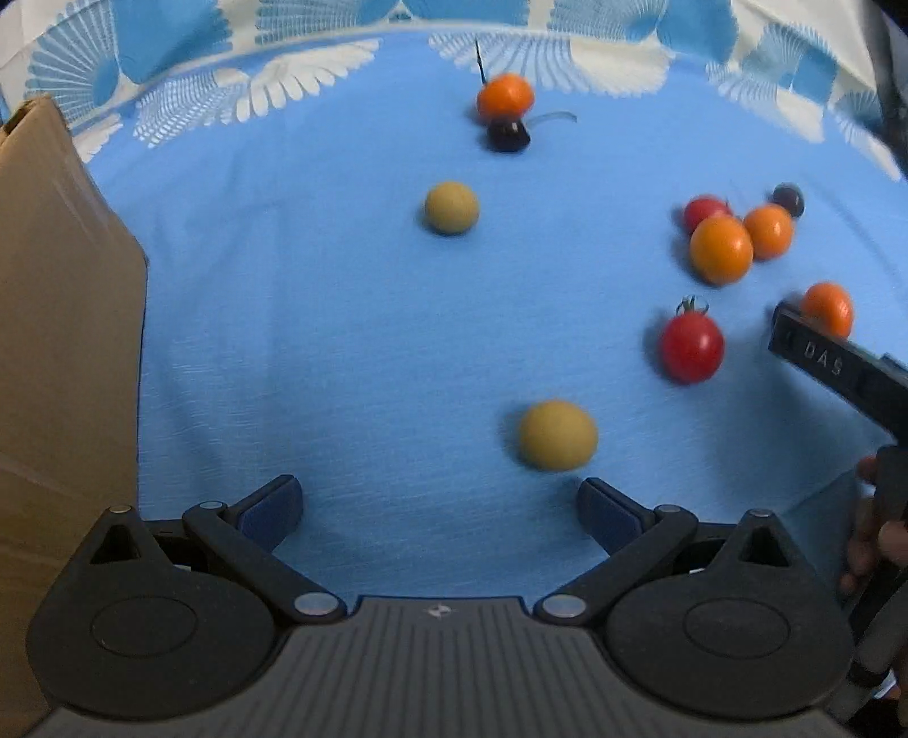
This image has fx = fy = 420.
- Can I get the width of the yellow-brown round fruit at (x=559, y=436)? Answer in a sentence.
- My estimate is 2.9 cm.
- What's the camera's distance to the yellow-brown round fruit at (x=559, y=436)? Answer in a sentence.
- I'd estimate 14.4 cm.
